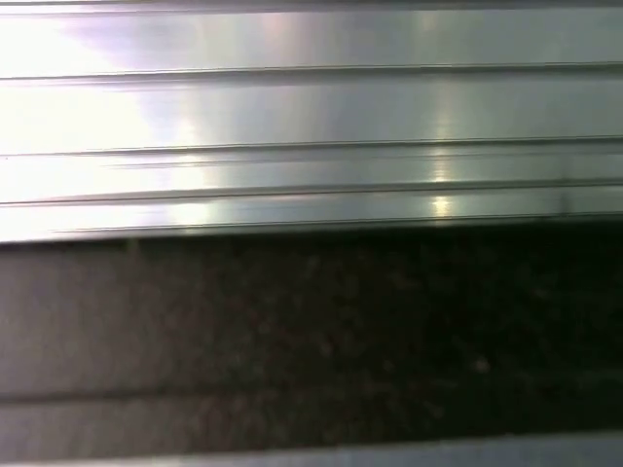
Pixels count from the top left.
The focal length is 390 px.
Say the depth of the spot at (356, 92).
7.7 in
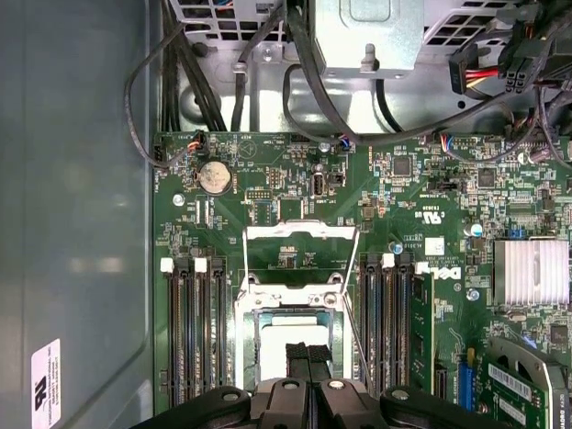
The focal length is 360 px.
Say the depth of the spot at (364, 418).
3.5 in
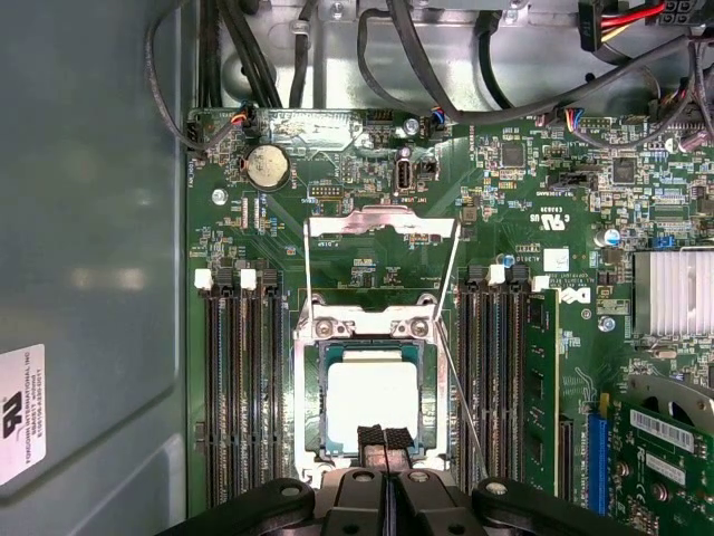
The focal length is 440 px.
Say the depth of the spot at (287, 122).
8.6 in
